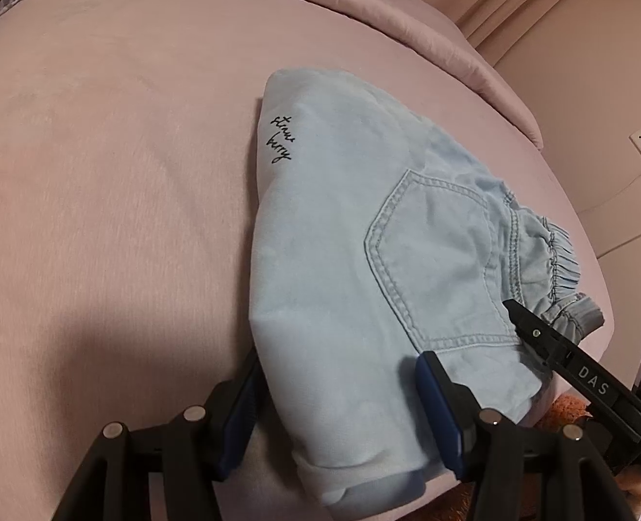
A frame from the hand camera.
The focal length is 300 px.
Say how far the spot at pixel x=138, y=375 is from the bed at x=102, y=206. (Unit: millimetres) 70
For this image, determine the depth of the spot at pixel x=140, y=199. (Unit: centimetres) 11.0
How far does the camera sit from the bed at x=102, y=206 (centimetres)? 9.9
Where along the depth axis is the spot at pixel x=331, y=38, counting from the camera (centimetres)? 32.7
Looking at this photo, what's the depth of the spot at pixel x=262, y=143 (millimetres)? 132
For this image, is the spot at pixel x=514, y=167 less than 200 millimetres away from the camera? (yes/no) no
